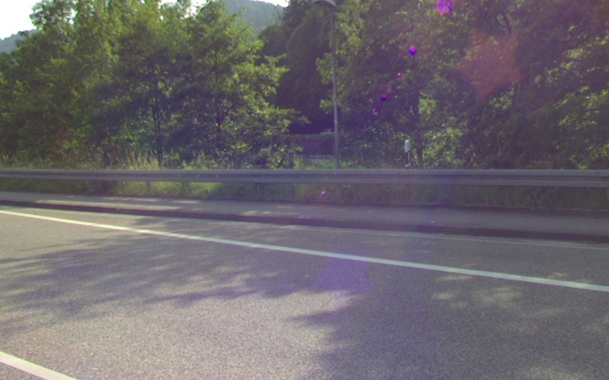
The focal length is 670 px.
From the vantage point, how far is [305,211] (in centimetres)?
1439

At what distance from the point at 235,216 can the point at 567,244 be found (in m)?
6.86

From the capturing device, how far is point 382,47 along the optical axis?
23120mm

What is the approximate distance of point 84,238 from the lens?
12306 millimetres

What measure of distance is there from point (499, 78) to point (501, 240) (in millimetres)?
5236

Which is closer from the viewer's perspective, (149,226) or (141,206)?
(149,226)

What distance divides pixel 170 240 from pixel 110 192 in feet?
26.8

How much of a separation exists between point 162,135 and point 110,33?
8.41 meters

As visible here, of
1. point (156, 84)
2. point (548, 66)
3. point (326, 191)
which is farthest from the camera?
point (156, 84)

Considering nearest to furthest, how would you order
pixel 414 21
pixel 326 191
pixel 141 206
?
pixel 326 191 → pixel 141 206 → pixel 414 21

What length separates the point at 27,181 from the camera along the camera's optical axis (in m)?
22.5

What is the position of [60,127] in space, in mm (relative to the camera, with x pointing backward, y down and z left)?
(-28351, -2549, 10090)

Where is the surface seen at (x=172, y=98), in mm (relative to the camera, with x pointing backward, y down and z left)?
(-25380, -3361, 4960)

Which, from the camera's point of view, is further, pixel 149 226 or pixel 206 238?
pixel 149 226

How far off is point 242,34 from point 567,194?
1731 centimetres

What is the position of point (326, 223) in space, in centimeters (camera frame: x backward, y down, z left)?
(-1288, 61, -44)

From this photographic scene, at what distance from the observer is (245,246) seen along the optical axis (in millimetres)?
10772

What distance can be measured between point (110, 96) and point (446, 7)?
1348 centimetres

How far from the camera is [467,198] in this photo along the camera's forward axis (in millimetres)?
13257

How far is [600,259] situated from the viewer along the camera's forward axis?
8735 mm

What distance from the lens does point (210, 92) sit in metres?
24.3

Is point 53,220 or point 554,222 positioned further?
point 53,220

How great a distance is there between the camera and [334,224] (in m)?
12.8
